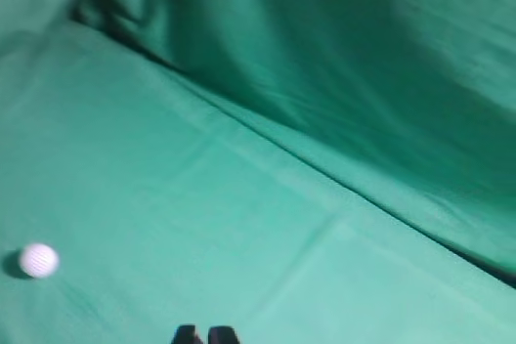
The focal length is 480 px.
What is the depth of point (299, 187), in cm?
69.7
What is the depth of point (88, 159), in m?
0.719
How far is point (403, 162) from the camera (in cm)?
64.9
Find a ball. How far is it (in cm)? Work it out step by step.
Location: (39, 261)
Edges: (39, 243), (39, 278)
Apparent size = 278 - 243 = 35 px
Physical size ≈ 4.1 cm
Depth = focal length * physical size / apparent size = 480 * 4.1 / 35 = 56.2 cm
